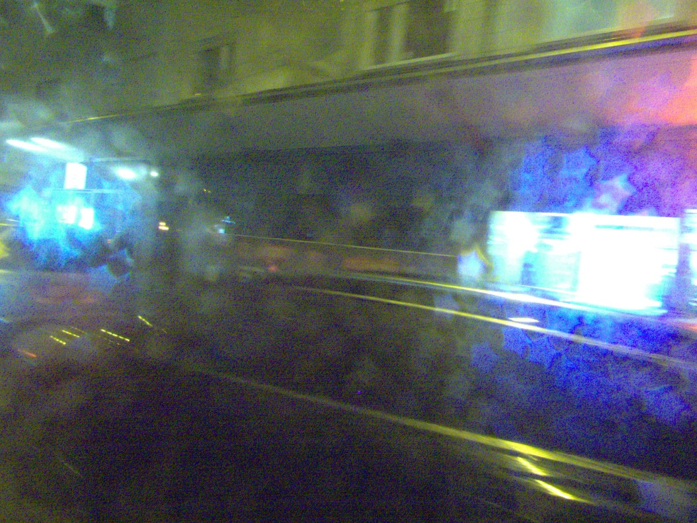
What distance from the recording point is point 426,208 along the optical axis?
23.6 feet

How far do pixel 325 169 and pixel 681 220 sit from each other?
5767mm

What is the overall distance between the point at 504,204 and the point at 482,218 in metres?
0.38

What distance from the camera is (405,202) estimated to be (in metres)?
7.44

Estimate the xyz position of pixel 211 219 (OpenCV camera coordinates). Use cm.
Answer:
(-332, -98, 1061)

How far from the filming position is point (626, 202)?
5.59 m

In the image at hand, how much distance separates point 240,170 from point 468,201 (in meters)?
5.42

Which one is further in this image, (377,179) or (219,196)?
(219,196)

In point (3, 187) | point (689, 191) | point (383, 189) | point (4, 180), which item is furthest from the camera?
point (3, 187)

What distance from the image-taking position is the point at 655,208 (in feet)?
17.7

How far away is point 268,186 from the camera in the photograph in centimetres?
928

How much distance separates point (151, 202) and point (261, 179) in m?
4.03

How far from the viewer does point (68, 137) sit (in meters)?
11.0

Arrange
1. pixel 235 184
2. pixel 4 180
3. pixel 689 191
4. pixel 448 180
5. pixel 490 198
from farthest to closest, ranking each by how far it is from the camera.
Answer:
1. pixel 4 180
2. pixel 235 184
3. pixel 448 180
4. pixel 490 198
5. pixel 689 191

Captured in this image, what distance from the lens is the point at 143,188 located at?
38.5ft

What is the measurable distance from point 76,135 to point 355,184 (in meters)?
7.40

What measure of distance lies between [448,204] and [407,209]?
0.81 m

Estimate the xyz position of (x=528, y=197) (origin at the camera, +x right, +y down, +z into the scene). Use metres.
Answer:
(2.68, -0.91, 6.31)

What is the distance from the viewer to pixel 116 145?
11021 mm

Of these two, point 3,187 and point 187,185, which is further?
point 3,187

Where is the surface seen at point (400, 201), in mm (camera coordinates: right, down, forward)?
(910, -999, 7463)

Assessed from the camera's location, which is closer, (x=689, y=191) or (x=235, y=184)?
(x=689, y=191)

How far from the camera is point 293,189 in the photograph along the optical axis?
888cm
